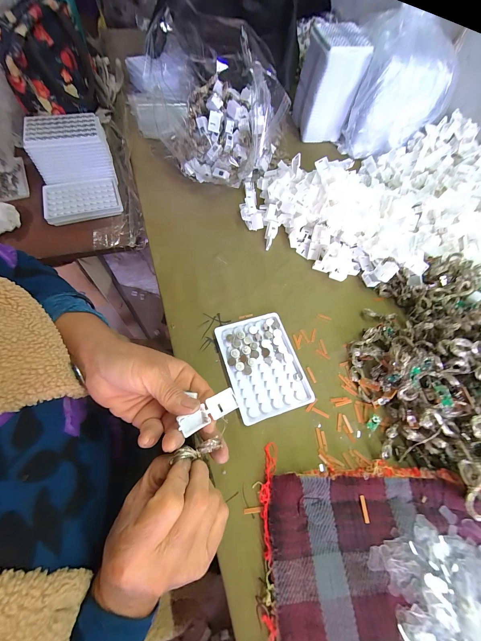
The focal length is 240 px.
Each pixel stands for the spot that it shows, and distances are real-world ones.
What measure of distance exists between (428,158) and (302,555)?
0.687 metres

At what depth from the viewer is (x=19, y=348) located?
0.194 meters

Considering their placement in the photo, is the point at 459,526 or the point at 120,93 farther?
the point at 120,93

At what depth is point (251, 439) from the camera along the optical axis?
273mm

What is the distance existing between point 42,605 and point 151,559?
0.076 m

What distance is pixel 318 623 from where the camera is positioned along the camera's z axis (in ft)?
0.659

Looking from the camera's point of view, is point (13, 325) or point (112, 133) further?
point (112, 133)

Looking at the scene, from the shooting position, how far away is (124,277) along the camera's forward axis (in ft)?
3.519

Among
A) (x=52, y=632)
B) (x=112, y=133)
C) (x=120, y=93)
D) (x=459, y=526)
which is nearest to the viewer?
(x=52, y=632)

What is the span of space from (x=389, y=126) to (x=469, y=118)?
0.137m

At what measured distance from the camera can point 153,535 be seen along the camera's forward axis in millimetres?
151

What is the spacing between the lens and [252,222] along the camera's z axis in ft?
1.359

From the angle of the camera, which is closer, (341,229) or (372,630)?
(372,630)

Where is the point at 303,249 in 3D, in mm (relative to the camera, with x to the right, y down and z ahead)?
(107, -121, 408)

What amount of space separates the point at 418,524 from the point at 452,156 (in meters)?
0.632

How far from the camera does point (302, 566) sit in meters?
0.217

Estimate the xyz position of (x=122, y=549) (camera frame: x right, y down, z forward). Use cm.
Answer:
(-7.4, 14.4, 14.9)

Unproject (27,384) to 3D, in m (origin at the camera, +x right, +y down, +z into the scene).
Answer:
(-0.168, 0.050, 0.187)

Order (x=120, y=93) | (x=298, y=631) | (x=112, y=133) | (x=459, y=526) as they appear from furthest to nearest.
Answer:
(x=120, y=93) → (x=112, y=133) → (x=459, y=526) → (x=298, y=631)

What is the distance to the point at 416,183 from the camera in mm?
471

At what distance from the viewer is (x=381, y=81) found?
0.445 meters

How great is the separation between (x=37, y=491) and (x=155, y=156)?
0.556 m

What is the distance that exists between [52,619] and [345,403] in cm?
31.0
